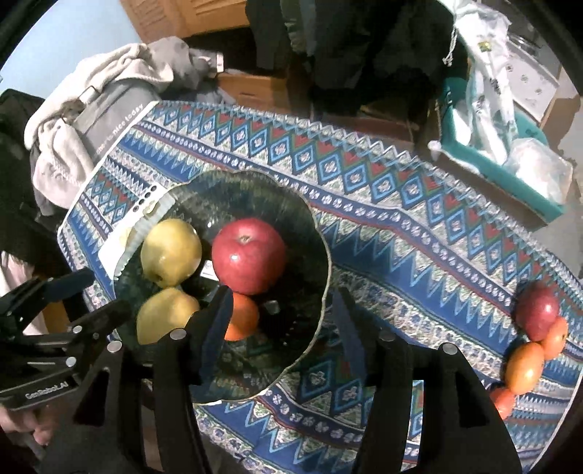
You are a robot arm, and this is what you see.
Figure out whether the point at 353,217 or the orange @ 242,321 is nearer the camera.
orange @ 242,321
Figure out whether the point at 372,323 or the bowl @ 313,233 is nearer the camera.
point at 372,323
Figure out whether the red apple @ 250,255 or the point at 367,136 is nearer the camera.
red apple @ 250,255
